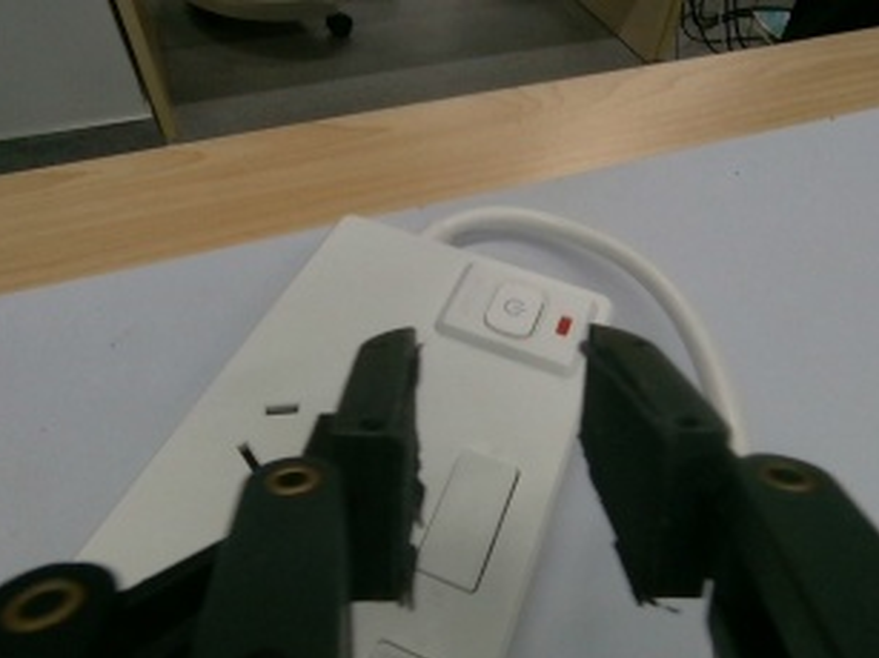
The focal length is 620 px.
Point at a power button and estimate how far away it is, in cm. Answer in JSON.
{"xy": [516, 307], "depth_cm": 16.8}
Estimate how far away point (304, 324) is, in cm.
16.4
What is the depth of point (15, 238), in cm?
24.3
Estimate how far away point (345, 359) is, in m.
0.158
